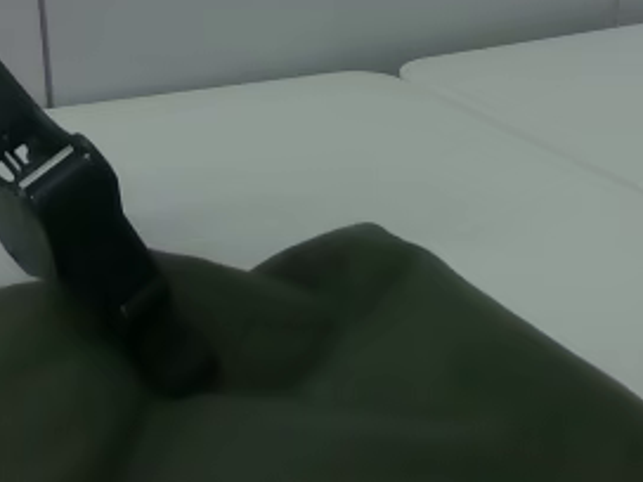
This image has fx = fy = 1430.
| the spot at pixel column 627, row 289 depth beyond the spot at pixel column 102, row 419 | 12.1cm. |
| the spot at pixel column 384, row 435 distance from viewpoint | 43.0cm. |
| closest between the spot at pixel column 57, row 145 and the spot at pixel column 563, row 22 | The spot at pixel column 57, row 145. |
